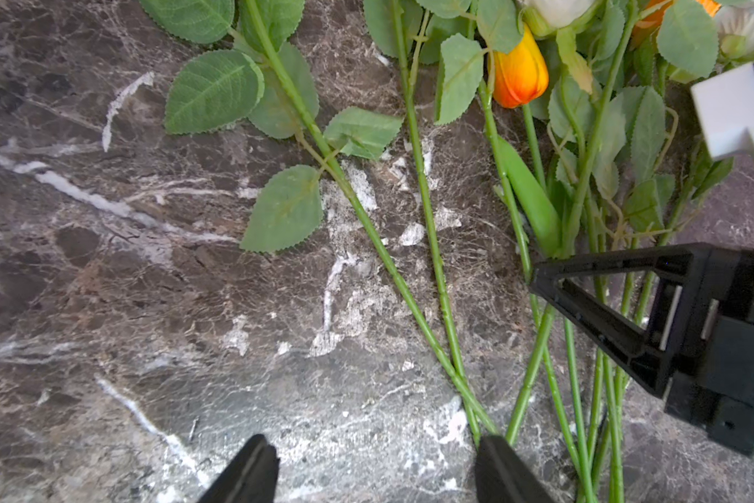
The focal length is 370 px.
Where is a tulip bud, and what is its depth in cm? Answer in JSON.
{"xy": [522, 78], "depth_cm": 21.8}
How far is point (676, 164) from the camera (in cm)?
30.3
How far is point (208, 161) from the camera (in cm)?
18.9
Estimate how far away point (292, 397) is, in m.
0.199
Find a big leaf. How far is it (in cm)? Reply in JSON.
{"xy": [287, 211], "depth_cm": 19.6}
